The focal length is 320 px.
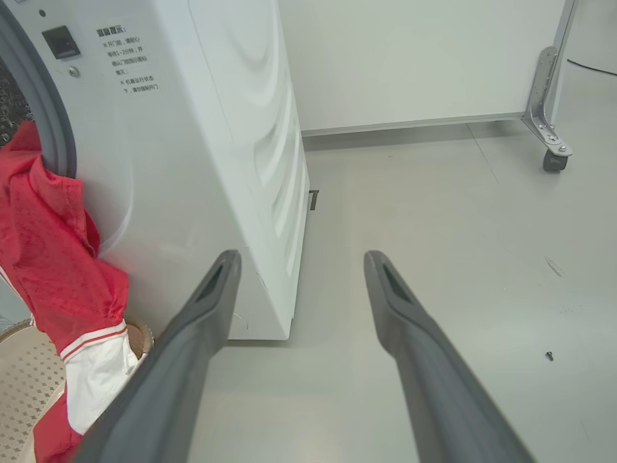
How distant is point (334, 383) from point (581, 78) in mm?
1403

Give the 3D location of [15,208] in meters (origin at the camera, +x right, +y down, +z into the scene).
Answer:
(-0.323, -0.027, 0.313)

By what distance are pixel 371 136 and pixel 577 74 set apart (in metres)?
0.840

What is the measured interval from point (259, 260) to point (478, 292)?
41.1 cm

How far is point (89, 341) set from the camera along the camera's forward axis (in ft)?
1.232

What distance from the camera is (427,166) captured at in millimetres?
884

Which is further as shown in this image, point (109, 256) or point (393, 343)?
point (109, 256)

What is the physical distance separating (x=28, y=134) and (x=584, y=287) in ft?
2.815

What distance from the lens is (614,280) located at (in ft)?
1.795

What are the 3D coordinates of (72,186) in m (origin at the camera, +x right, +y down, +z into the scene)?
(-0.245, -0.047, 0.303)

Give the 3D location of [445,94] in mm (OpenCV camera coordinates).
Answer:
(351, -356, 862)

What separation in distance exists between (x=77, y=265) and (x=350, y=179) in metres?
0.699

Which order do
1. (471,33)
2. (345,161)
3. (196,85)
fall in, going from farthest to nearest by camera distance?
1. (345,161)
2. (471,33)
3. (196,85)

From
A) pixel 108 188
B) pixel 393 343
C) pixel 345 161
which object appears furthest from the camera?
pixel 345 161

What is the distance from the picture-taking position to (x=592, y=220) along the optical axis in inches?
25.87

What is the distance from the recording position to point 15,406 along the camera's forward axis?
0.431 meters

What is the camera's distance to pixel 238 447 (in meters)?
0.417

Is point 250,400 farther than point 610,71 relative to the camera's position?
No

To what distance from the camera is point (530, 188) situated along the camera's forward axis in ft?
2.485

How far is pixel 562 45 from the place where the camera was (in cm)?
77.8

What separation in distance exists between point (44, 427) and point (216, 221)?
355 millimetres

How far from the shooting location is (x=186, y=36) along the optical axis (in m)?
0.246

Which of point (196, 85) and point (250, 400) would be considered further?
point (250, 400)
